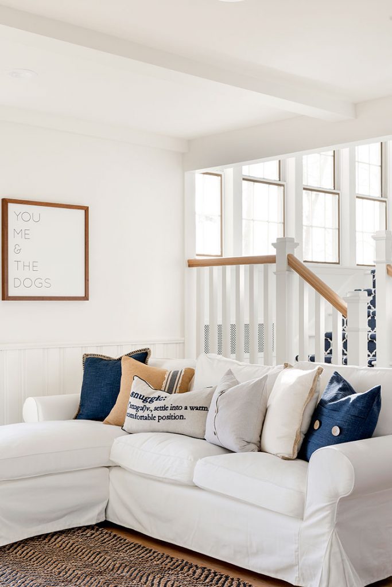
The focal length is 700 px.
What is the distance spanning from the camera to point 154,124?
17.5 ft

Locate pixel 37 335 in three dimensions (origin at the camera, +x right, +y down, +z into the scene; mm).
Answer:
(-1137, 298, 5039)

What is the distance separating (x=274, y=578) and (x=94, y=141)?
3.52 metres

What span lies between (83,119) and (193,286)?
5.43ft

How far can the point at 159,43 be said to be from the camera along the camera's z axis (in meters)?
3.63

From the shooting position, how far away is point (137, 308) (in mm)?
5613

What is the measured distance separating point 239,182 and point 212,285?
1195 millimetres

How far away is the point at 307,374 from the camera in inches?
130

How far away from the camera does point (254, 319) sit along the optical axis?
5375mm

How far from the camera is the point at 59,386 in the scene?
5145 millimetres

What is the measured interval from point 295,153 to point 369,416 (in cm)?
263

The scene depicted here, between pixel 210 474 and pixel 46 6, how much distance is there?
88.2 inches

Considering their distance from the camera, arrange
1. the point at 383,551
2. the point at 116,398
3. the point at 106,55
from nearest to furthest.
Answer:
the point at 383,551, the point at 106,55, the point at 116,398

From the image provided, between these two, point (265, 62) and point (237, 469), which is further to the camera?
point (265, 62)

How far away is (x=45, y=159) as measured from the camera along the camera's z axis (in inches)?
200

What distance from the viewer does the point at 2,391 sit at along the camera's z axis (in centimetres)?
485

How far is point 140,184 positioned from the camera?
5.65 meters

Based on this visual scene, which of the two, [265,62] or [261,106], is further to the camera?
[261,106]

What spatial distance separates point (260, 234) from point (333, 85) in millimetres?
2564

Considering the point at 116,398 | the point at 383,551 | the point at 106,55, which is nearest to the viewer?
the point at 383,551

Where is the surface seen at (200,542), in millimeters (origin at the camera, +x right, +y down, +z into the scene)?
(19, 1149, 3248)

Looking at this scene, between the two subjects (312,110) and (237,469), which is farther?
(312,110)

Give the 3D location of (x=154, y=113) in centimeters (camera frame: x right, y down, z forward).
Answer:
(-30, -129, 505)
